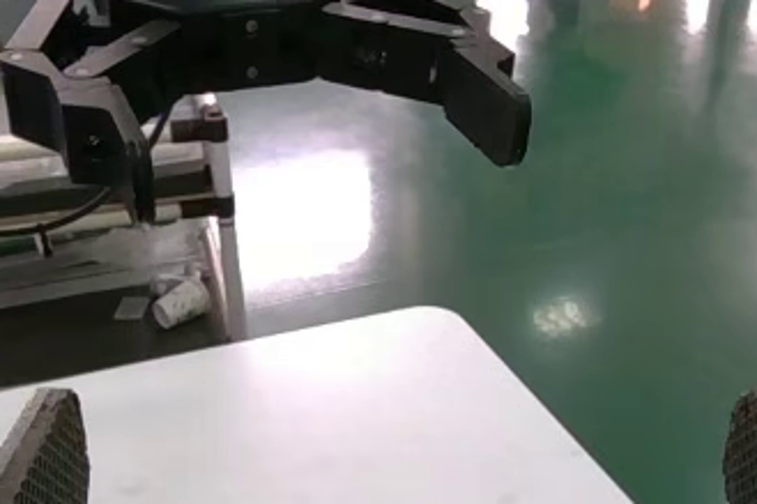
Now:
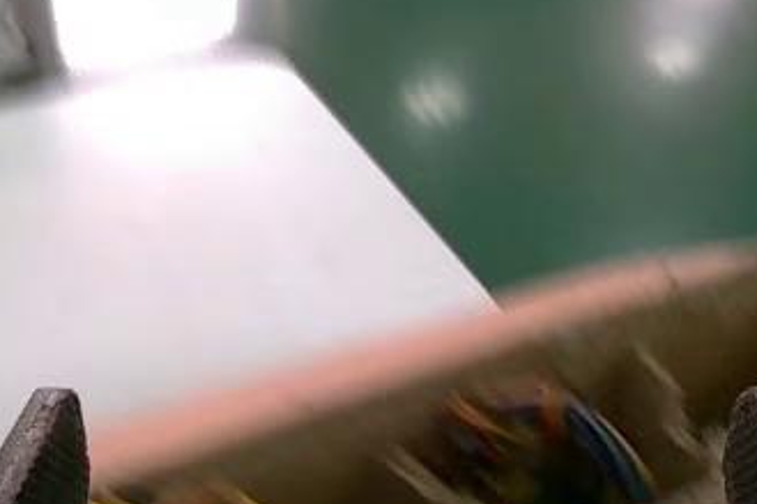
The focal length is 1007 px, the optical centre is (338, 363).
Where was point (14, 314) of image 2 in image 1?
out of view
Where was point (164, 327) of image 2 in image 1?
out of view
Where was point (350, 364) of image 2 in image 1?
out of view
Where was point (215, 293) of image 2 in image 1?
out of view
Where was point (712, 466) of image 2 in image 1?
out of view
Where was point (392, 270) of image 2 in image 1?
out of view
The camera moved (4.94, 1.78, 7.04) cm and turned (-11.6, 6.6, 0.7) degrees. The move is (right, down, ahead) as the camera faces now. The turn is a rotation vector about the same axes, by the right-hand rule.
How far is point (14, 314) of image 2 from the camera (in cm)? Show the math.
Same point in image 1: out of view, so can't triangulate
Depth ≈ 69.7 cm
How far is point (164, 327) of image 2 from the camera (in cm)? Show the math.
Same point in image 1: out of view, so can't triangulate
Depth ≈ 69.4 cm
